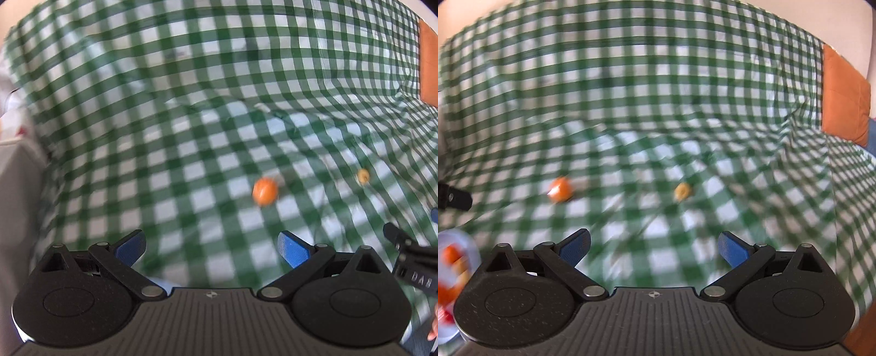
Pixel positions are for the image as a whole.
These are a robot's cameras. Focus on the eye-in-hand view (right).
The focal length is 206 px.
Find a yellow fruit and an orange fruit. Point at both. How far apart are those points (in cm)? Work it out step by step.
Yellow fruit: pixel (682, 191), depth ≈ 33.7 cm
Orange fruit: pixel (561, 189), depth ≈ 30.5 cm
Difference across the image ≈ 19.6 cm
Depth difference = 33.7 - 30.5 = 3.2 cm
Total distance = √(difference across the image² + depth difference²) = √(19.6² + 3.2²) = 19.9 cm
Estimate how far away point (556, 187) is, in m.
0.304
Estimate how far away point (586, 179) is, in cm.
35.8
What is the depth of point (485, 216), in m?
0.268
